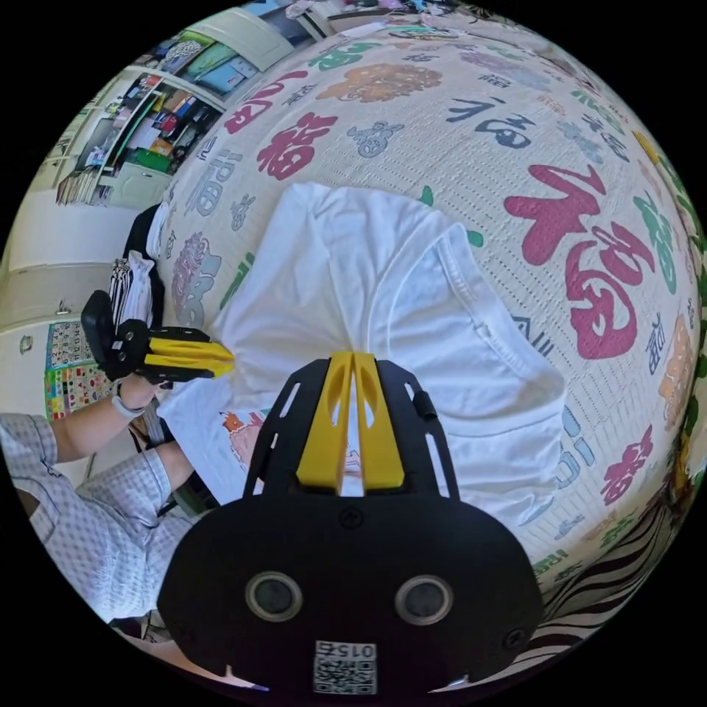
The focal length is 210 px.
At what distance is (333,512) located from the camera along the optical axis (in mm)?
45

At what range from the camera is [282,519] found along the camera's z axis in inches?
1.68

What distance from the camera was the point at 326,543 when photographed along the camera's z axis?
0.127 feet

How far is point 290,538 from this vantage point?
0.127 ft

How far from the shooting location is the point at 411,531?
0.041 m

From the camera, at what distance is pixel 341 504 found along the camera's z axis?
4.7 cm

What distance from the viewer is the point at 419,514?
0.146 ft

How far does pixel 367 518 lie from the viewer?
0.044 meters

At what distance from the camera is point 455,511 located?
0.144 ft
